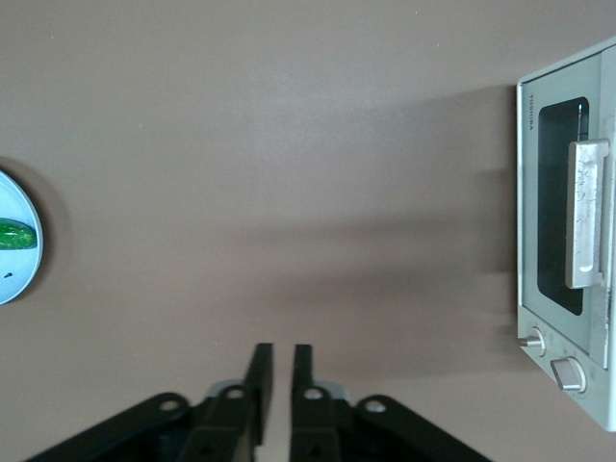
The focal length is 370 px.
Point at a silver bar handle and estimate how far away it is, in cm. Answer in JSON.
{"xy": [587, 154], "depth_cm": 31.8}
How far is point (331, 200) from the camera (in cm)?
52.8
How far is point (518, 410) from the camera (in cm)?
57.5
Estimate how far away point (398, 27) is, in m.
0.485
